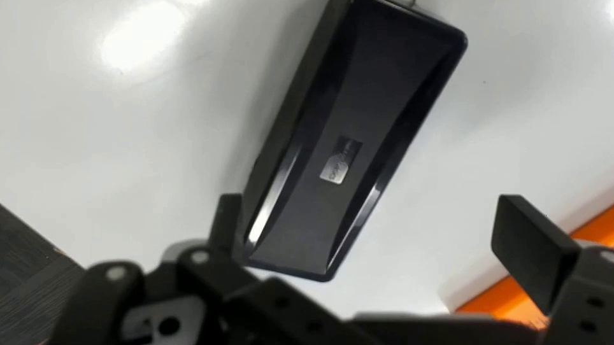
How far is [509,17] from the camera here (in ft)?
0.651

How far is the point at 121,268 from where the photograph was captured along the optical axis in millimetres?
106

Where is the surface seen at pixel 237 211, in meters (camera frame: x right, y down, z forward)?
(-0.021, 0.012, 0.141)

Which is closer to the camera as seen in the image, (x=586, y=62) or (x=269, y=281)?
(x=269, y=281)

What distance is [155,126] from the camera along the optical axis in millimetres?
197

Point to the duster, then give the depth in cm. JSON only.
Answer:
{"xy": [355, 125], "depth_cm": 19.0}

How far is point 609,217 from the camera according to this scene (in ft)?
0.853

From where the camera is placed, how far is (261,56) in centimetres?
18.9

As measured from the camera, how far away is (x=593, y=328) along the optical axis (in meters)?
0.088

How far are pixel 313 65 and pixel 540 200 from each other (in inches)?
5.90

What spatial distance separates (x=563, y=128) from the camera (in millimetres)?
232

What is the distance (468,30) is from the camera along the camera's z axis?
19.8 cm

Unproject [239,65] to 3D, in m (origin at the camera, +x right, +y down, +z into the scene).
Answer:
(-0.028, -0.044, 0.190)

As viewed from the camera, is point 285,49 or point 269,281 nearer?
point 269,281

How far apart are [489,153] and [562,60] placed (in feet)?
0.167

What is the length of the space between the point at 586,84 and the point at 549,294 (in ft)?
0.427

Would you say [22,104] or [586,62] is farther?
[586,62]

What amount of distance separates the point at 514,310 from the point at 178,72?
0.215 metres

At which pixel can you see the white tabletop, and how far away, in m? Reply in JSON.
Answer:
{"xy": [65, 139], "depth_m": 0.193}
